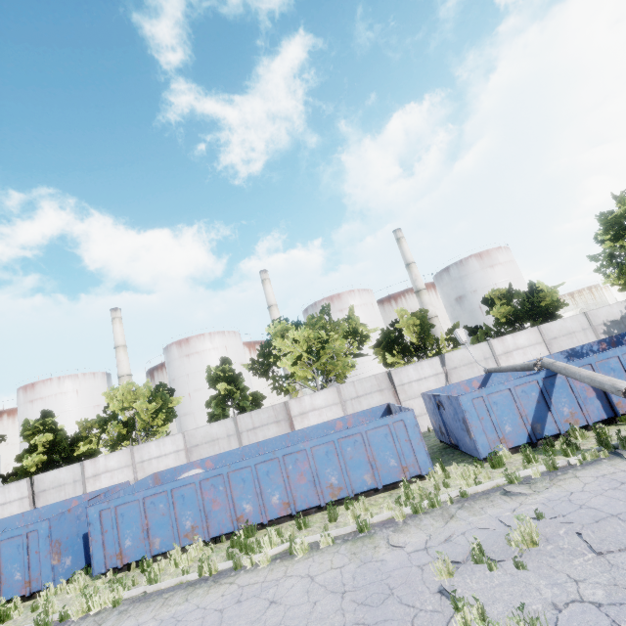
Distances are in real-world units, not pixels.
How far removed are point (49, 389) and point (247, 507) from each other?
5529cm

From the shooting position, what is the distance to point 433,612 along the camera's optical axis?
5.05m

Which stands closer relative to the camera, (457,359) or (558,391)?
(558,391)

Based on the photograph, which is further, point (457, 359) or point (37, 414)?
point (37, 414)

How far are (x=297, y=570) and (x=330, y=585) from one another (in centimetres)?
123

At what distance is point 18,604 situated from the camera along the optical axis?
32.7 feet

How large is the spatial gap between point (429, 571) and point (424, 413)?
12.1 m

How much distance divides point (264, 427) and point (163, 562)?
8.31 meters

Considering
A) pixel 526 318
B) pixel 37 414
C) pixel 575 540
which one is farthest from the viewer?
pixel 37 414

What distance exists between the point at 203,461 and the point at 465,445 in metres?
11.5

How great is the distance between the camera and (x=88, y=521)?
10609 millimetres

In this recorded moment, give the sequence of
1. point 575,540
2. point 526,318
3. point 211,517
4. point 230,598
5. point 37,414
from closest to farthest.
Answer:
point 575,540, point 230,598, point 211,517, point 526,318, point 37,414

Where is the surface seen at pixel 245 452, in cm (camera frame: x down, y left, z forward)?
(664, 324, 1492)

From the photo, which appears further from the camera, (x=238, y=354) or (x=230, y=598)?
(x=238, y=354)

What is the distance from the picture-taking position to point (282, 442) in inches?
588

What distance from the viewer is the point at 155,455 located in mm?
17688

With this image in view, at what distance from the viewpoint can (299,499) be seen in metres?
10.5

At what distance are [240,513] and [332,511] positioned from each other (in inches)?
128

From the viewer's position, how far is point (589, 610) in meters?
4.30

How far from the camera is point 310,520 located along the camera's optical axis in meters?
10.0

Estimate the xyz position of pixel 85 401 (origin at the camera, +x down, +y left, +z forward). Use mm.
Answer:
(14459, 37146, 51125)

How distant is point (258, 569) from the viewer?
799 centimetres

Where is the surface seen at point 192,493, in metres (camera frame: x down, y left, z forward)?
(6.17, 4.13, 10.70)
